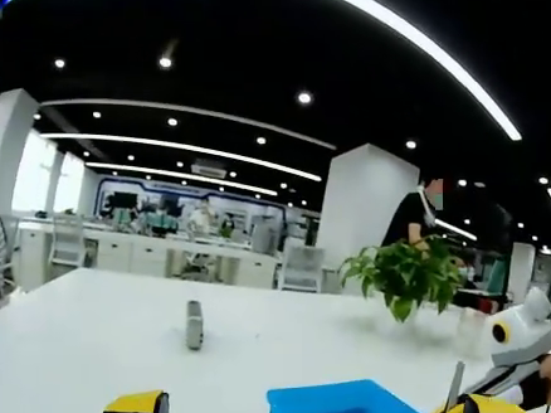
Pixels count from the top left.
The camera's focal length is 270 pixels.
(1) camera to the potted plant seen at (405,275) distance pls
Solution: 64 centimeters
(2) i need the depth for point (108,393)
Solution: 24 centimeters
(3) Can you estimate how far point (279,163) is from the potted plant seen at (405,275)?
Solution: 474 centimeters
(4) Give me the depth of point (164,288).
Solution: 86 centimeters
